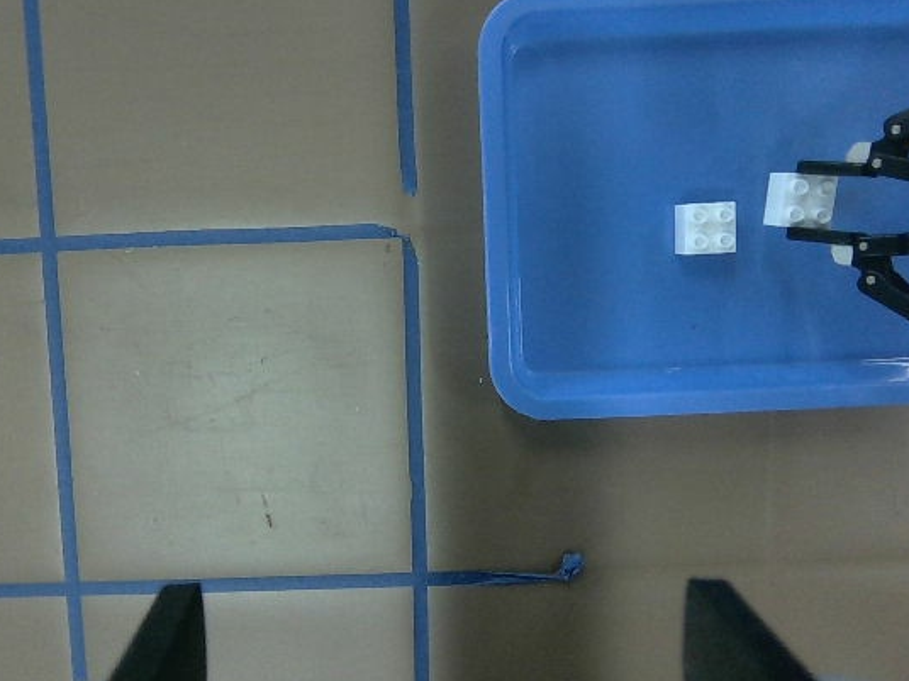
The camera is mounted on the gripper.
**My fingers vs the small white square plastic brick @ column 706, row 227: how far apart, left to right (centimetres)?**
In the left-right direction, the small white square plastic brick @ column 706, row 227 is displaced from the claw by 18.6cm to the right.

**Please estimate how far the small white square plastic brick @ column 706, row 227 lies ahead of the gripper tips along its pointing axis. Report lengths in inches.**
In the gripper's forward direction, the gap from the tips to the small white square plastic brick @ column 706, row 227 measures 13.7in.

